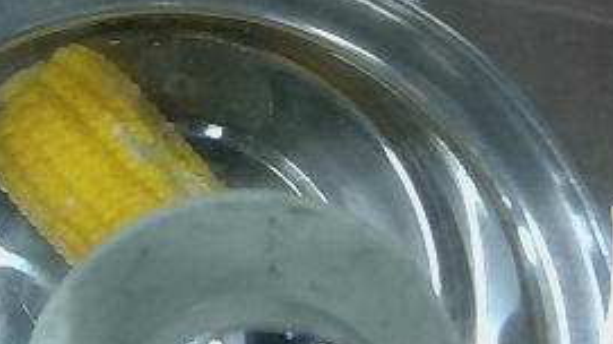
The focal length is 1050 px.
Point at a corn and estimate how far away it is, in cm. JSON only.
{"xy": [75, 145], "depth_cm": 29.6}
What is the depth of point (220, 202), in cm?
15.8
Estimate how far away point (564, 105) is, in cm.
39.4
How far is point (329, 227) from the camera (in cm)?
15.9
